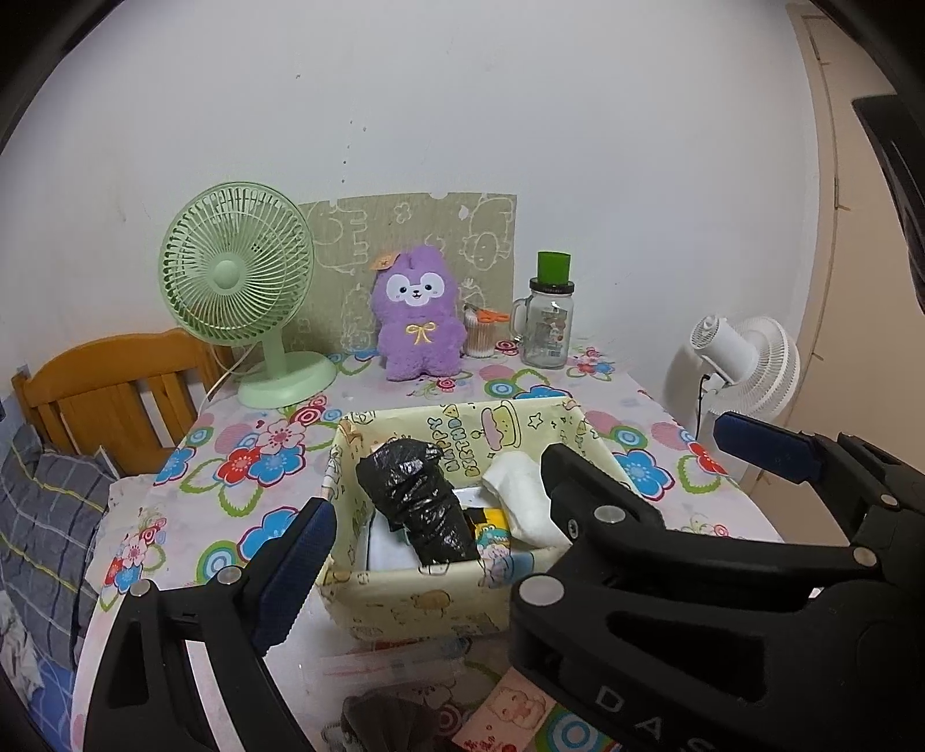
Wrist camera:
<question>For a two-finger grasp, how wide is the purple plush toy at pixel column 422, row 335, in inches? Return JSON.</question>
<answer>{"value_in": 4.7}</answer>
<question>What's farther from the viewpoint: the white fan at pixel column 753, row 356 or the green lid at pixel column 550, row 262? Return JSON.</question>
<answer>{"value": "white fan"}</answer>
